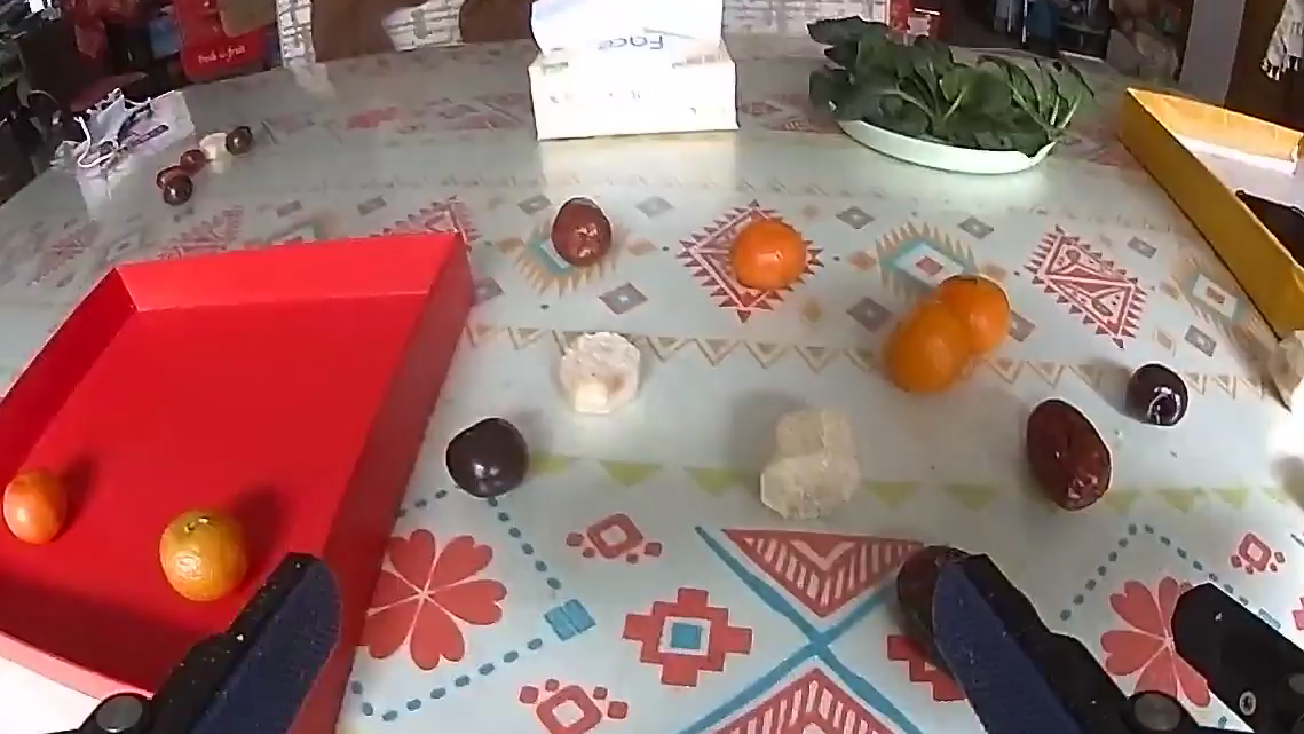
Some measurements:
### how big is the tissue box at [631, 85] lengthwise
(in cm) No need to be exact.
14 centimetres.

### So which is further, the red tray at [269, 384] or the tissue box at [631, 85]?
The tissue box.

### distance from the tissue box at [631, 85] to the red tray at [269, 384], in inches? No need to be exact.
12 inches.

